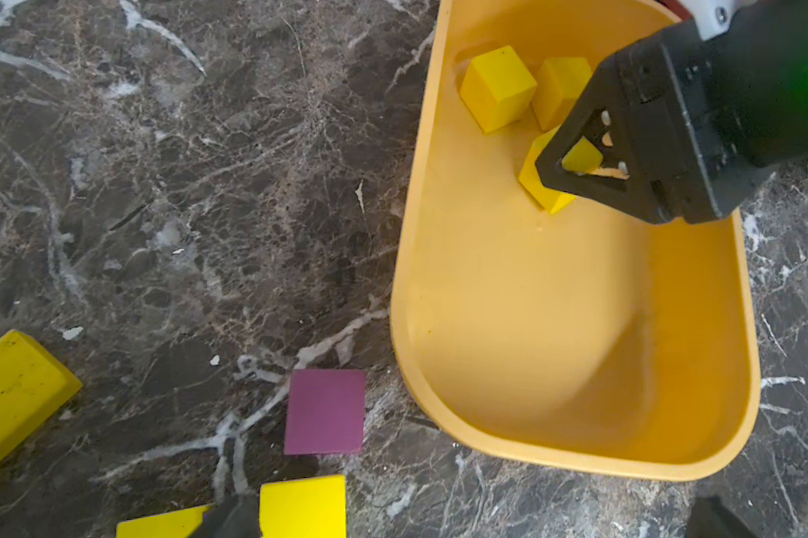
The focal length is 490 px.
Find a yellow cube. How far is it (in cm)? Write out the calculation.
Location: (499, 82)
Opposite edges: (476, 56), (518, 118)
Size in the image = √((518 − 476)² + (118 − 56)²) = 75 px
Actual size ≈ 4.1 cm
Depth = focal length × actual size / size in the image = 490 × 4.1 / 75 = 26.8 cm
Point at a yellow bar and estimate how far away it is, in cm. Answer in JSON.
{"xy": [1, 400], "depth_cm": 17.7}
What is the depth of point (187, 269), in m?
0.23
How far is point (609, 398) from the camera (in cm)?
25.6
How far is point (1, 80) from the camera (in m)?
0.23
